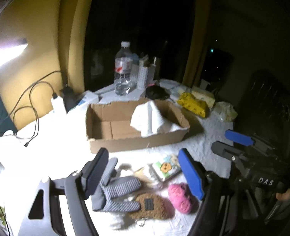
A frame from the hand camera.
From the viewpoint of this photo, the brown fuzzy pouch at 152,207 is 16.8 centimeters away.
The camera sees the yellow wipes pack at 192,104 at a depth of 44.8 centimeters.
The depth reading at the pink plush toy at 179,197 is 18.7 centimeters.
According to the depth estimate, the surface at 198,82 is 103.2 centimeters from the camera.
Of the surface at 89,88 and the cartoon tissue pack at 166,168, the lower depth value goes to the cartoon tissue pack at 166,168.
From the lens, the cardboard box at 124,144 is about 25.6 centimeters away.
